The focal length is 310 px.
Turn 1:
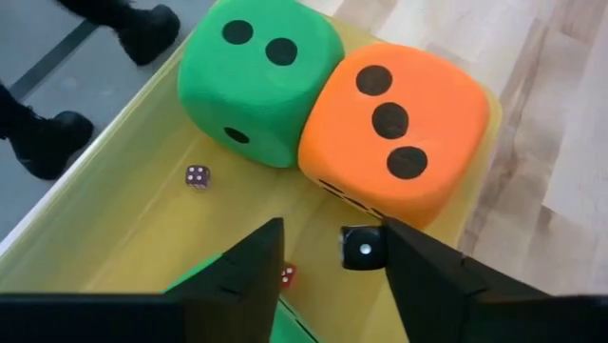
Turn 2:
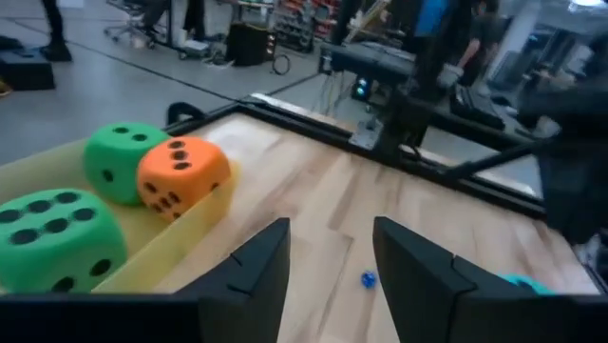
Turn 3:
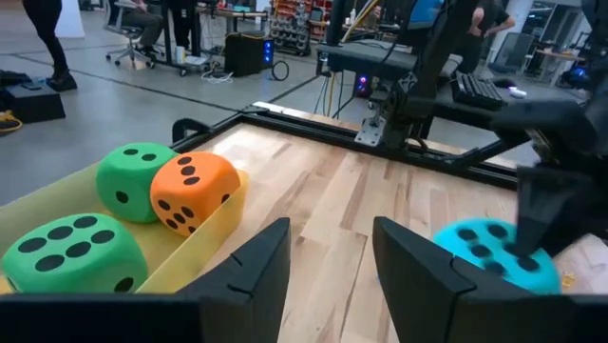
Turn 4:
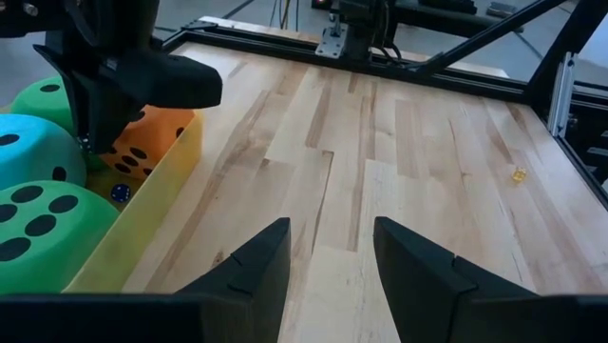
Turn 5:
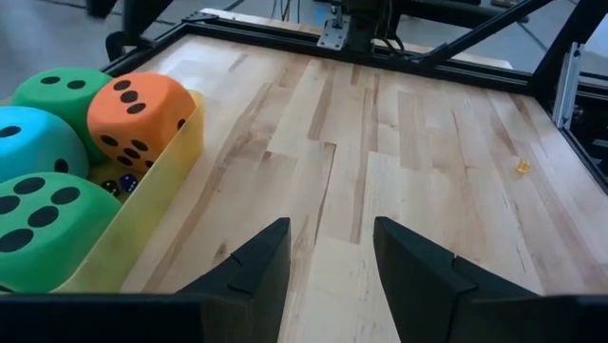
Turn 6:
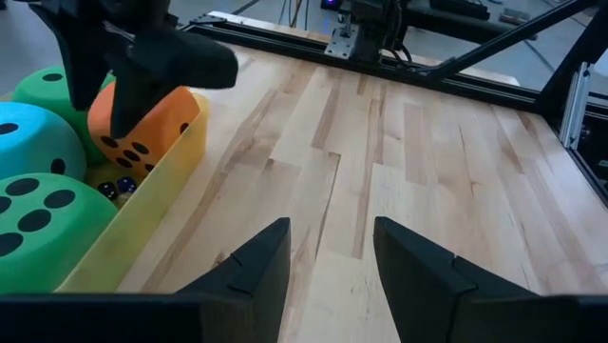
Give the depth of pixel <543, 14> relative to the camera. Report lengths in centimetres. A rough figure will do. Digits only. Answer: 50
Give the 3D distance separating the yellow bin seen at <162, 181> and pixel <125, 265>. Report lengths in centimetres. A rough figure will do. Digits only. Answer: 8
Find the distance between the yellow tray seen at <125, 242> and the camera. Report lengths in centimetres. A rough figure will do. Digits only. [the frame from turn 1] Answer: 21
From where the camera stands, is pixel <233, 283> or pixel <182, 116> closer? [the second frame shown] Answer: pixel <233, 283>
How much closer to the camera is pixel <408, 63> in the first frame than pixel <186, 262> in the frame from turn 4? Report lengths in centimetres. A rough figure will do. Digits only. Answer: 12
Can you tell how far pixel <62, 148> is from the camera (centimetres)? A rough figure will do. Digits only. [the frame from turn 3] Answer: 228
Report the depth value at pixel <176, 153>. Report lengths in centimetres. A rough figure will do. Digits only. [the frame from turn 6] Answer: 30
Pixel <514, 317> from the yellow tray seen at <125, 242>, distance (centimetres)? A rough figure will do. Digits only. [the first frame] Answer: 23
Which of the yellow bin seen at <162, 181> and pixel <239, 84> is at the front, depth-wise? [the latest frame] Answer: yellow bin seen at <162, 181>
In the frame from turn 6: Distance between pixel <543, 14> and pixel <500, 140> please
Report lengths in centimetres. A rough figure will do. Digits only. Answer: 21
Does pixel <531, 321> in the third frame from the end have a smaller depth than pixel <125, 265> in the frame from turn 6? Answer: Yes
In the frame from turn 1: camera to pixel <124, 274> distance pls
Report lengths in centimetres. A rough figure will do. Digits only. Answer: 20
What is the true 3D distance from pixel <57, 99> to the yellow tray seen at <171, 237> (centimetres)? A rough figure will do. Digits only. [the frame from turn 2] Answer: 303
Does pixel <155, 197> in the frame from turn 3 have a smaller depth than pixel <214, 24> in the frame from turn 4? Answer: Yes
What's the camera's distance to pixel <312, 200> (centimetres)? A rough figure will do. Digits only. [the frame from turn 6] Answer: 35
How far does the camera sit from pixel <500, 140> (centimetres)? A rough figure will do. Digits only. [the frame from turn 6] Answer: 50
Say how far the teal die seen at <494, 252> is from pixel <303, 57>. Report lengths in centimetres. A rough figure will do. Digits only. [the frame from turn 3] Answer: 622
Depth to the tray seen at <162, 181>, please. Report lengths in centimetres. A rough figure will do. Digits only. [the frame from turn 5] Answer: 29
